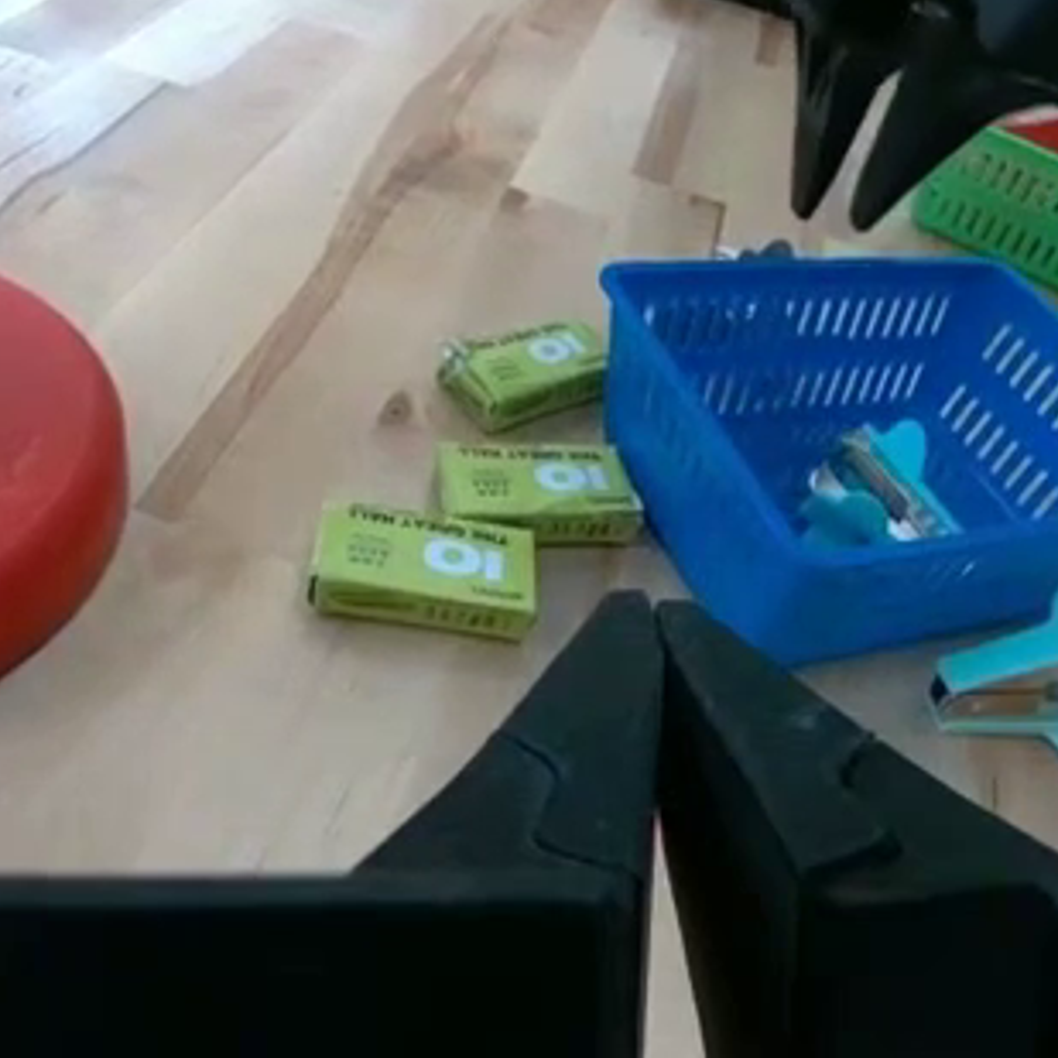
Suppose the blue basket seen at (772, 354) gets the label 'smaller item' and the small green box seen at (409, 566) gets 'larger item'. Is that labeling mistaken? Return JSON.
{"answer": "yes"}
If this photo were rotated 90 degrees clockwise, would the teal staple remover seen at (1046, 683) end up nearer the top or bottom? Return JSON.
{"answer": "bottom"}
